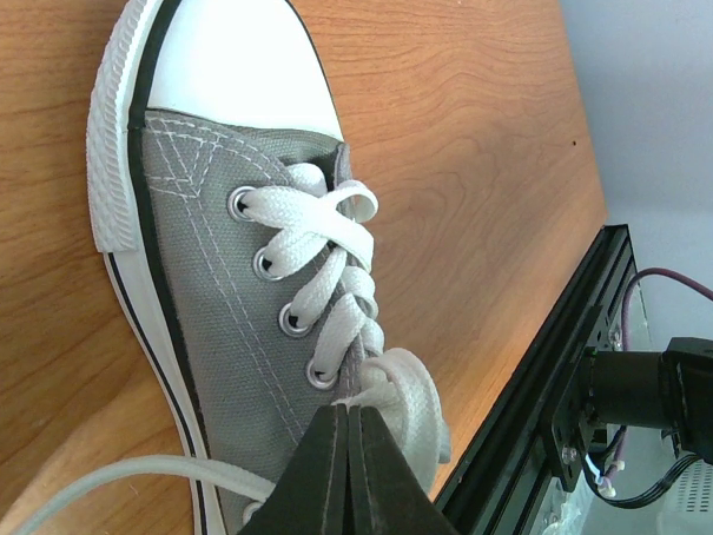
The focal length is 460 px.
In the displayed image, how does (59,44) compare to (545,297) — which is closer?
(59,44)

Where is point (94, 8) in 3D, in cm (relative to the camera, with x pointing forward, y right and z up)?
(13.6, -7.9, 7.8)

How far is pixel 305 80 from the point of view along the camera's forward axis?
0.141 m

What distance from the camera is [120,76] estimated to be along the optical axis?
11.3 cm

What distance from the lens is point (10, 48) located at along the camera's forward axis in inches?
4.66

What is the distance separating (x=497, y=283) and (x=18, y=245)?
0.916 ft

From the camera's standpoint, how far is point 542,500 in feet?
1.098

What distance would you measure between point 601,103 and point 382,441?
64.8 centimetres

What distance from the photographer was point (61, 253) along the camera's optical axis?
12.2cm

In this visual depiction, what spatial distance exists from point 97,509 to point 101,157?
0.094 meters

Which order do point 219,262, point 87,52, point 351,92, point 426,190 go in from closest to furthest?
point 219,262
point 87,52
point 351,92
point 426,190

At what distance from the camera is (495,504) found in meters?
0.283

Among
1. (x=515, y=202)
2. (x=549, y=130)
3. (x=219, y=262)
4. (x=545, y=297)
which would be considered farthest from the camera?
(x=549, y=130)

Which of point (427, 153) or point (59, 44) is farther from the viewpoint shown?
point (427, 153)

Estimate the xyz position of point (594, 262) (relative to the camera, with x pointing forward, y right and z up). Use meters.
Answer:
(0.520, 0.267, 0.006)

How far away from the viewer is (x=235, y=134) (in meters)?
0.114

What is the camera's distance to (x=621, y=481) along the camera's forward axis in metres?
0.428

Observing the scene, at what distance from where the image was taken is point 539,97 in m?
0.436

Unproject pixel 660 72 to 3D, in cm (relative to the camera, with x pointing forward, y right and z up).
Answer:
(54.8, 35.9, 23.0)

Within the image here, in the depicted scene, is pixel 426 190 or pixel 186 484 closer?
pixel 186 484

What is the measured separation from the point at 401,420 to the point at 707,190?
0.642m

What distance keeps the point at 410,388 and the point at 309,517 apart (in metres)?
0.047

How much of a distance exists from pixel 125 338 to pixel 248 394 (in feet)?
0.151
